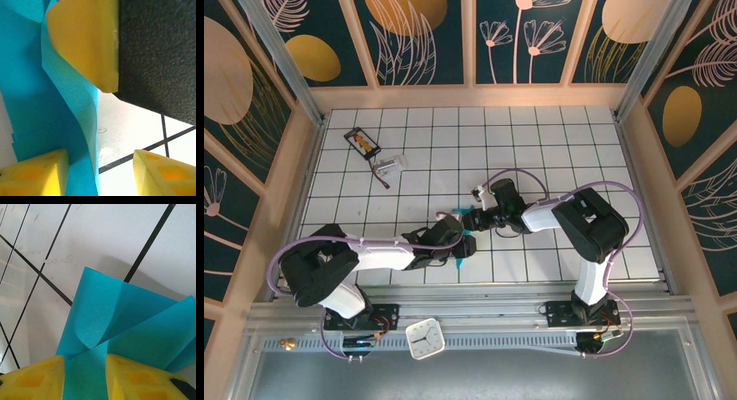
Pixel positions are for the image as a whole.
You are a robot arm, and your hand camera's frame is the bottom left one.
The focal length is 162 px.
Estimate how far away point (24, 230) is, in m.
0.223
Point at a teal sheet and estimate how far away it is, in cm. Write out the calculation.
Pixel: (126, 318)
Endpoints: (64, 330), (190, 363)
Size in the image = sqrt((190 - 64)^2 + (363 - 330)^2) = 130 px
Actual size ≈ 7.2 cm
Depth = focal length * actual size / size in the image = 162 * 7.2 / 130 = 9.0 cm
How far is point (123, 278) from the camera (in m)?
0.105
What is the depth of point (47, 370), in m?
0.072
